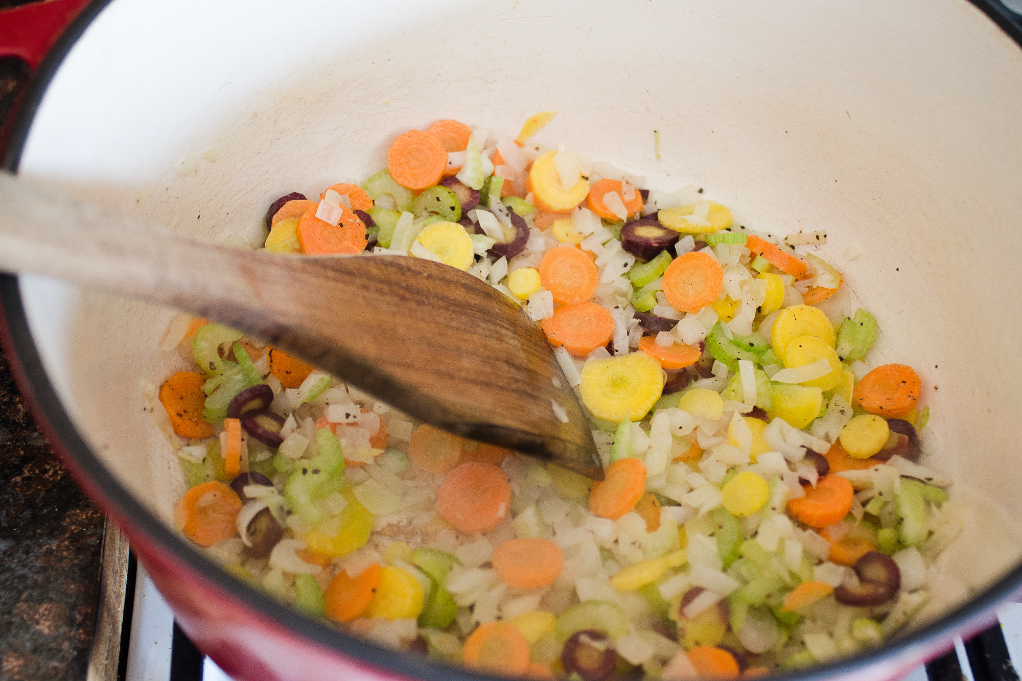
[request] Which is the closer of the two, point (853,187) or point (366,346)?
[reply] Point (366,346).
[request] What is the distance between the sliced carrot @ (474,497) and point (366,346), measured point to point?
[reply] About 6.4 centimetres.
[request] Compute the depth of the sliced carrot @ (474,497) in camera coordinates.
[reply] About 25.5 centimetres.
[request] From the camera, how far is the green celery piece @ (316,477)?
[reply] About 24.3 centimetres.
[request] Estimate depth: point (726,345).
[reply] About 28.8 centimetres.
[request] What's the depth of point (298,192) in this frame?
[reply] About 30.0 centimetres.
